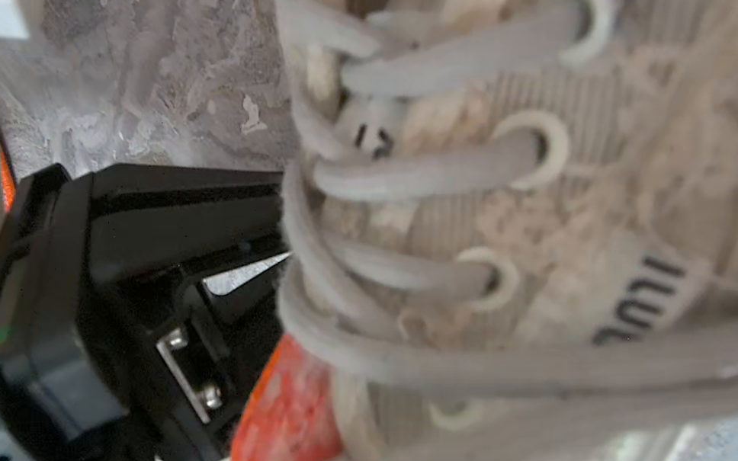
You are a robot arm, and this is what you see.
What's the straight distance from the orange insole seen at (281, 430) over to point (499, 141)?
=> 4.5 centimeters
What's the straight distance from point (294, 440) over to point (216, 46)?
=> 16.0 centimeters
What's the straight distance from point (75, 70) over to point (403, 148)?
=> 21.4 centimeters
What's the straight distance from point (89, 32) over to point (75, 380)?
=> 18.5 centimeters
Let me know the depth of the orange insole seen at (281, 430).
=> 6.8 centimeters
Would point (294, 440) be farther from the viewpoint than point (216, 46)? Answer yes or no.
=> no
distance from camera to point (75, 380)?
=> 7.6 centimeters
